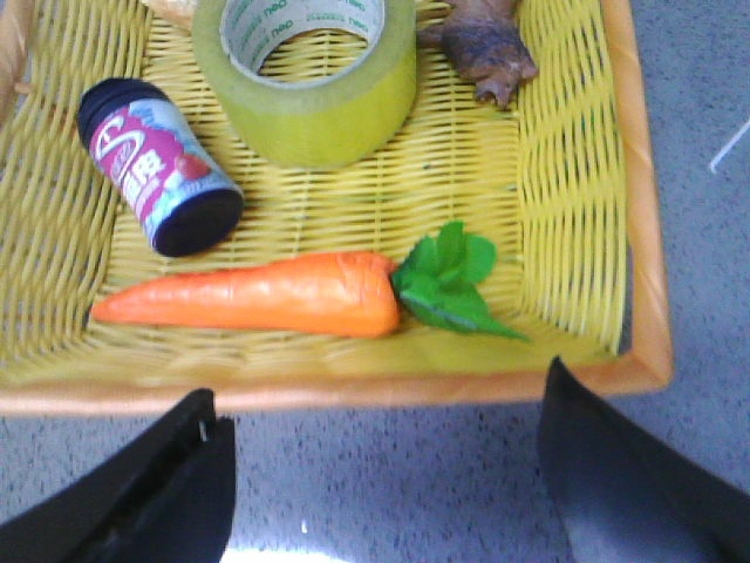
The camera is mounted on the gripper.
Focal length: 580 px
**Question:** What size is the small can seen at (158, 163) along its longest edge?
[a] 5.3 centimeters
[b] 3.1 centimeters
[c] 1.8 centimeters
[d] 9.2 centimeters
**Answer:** d

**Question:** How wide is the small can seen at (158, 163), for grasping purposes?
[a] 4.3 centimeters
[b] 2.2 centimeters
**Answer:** a

